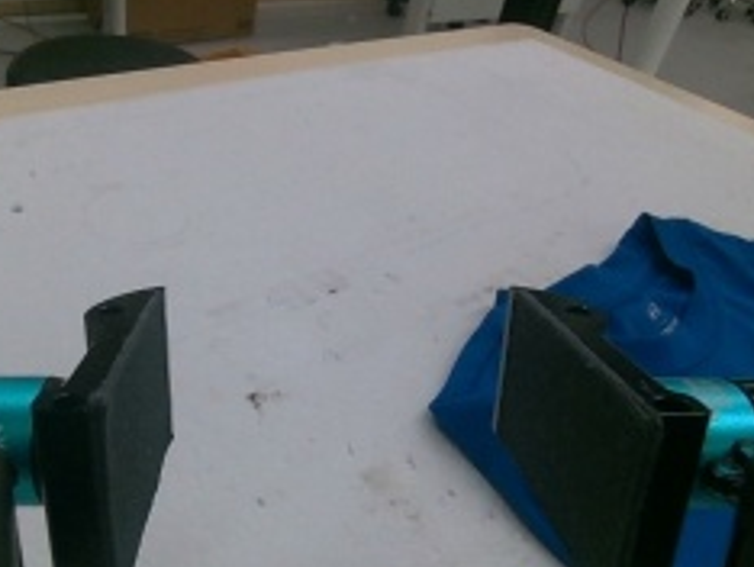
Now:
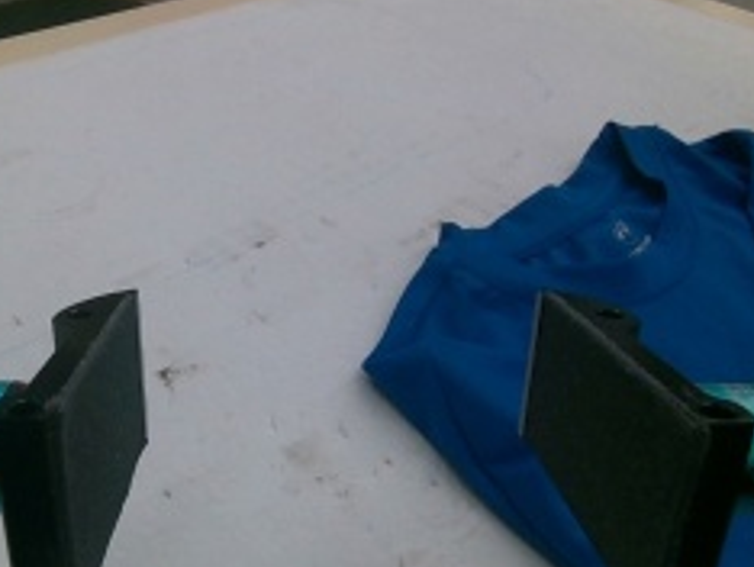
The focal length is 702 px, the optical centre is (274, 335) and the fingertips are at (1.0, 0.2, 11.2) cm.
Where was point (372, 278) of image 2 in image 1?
[434, 331]
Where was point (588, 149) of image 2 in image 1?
[623, 235]
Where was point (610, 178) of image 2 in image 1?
[642, 264]
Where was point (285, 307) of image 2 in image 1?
[357, 349]
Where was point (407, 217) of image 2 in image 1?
[463, 280]
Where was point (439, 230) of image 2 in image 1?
[494, 296]
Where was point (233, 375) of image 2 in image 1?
[314, 404]
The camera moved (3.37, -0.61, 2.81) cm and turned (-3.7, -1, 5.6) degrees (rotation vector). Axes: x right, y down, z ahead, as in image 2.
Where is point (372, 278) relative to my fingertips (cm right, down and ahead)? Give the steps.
Same point in image 1: (434, 331)
Lens distortion: small
Corrected for the turn = (434, 331) rotated by (3.7, 1, -5.6) degrees = (444, 269)
Disparity in x = 444 - 372 = 72 px
Pixels from centre = 444 - 274 = 170 px
Depth = (focal length * move right - pixels from centre * move ahead) / disparity = (702 * 3.37 - 170 * 2.81) / 72 = (2365.74 - 477.7) / 72 = 1888.04 / 72 = 26.2 cm
Right of the camera = (x - centre x) * depth / focal length = (372 - 274) * 26.2 / 702 = 3.7 cm
Down from the camera = (y - centre y) * depth / focal length = (278 - 335) * 26.2 / 702 = -2.1 cm
Offset = (right, down, depth) - fingertips = (3.7, -2.1, 26.2) - (1.0, 0.2, 11.2) = (2.7, -2.3, 15.0) cm
Between the fingers? no
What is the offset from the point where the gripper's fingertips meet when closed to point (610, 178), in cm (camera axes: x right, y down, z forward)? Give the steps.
Same point in image 1: (642, 264)
Lens distortion: small
Corrected for the turn = (642, 264) rotated by (3.7, 1, -5.6) degrees = (651, 180)
Disparity in x = 651 - 610 = 41 px
Pixels from centre = 651 - 274 = 377 px
Depth = (focal length * move right - pixels from centre * move ahead) / disparity = (702 * 3.37 - 377 * 2.81) / 41 = (2365.74 - 1059.37) / 41 = 1306.37 / 41 = 31.9 cm
Right of the camera = (x - centre x) * depth / focal length = (610 - 274) * 31.9 / 702 = 15.3 cm
Down from the camera = (y - centre y) * depth / focal length = (178 - 335) * 31.9 / 702 = -7.1 cm
Offset = (right, down, depth) - fingertips = (15.3, -7.1, 31.9) - (1.0, 0.2, 11.2) = (14.3, -7.3, 20.7) cm
Between the fingers? no
